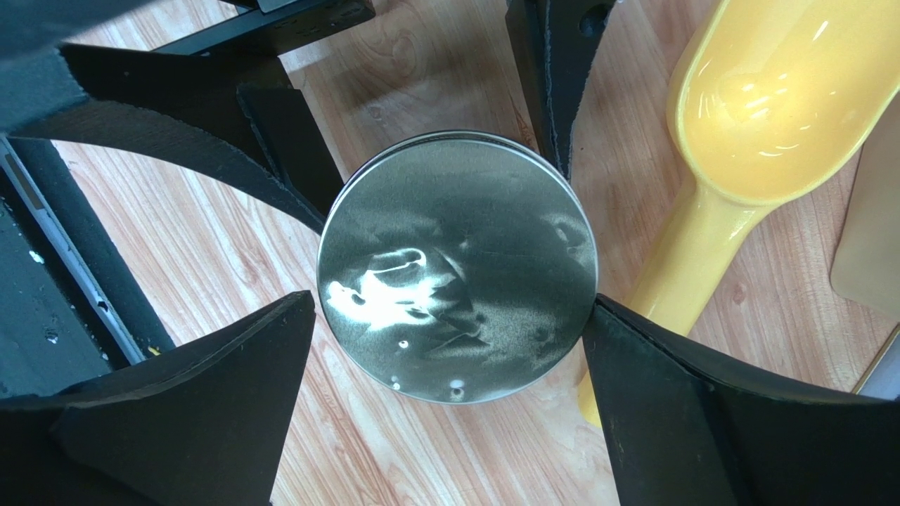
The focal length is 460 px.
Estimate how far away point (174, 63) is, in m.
0.11
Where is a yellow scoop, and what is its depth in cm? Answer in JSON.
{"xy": [785, 79], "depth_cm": 15.5}
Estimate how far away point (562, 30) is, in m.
0.11
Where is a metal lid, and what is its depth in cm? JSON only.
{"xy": [458, 248], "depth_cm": 12.7}
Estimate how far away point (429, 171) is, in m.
0.12
